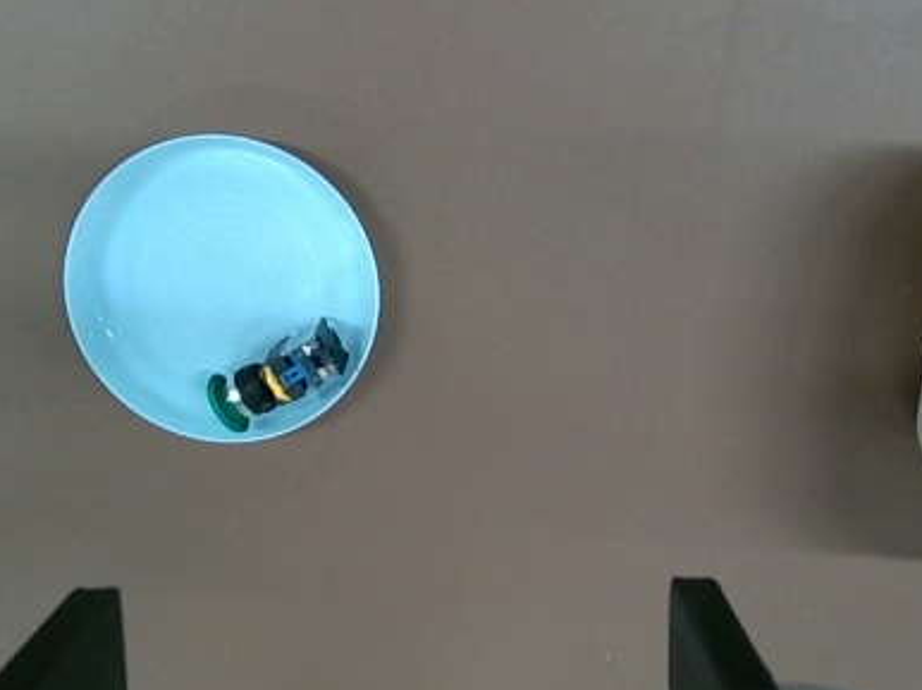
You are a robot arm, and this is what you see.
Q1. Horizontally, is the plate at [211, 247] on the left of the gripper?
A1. Yes

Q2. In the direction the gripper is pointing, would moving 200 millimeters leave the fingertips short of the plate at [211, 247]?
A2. Yes

